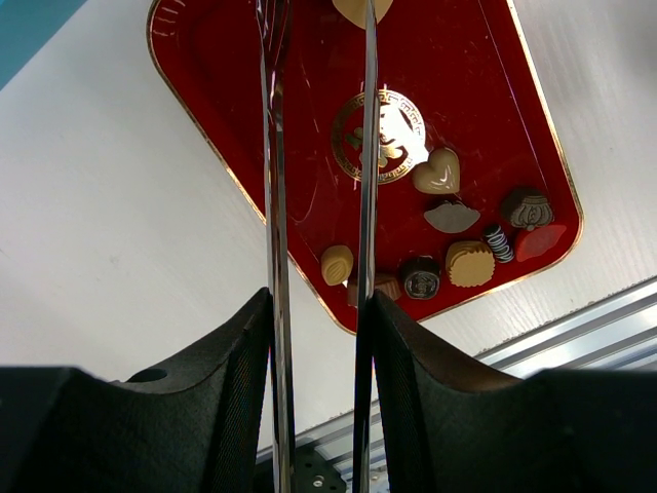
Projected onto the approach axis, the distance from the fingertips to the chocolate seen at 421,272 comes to 7.4 cm.
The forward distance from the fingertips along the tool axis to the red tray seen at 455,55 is 13.5 cm.
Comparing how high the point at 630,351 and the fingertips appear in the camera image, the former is lower.
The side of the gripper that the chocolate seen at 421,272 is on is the right.
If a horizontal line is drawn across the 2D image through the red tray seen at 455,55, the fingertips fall below it.
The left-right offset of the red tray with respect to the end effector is 7.2 cm right.
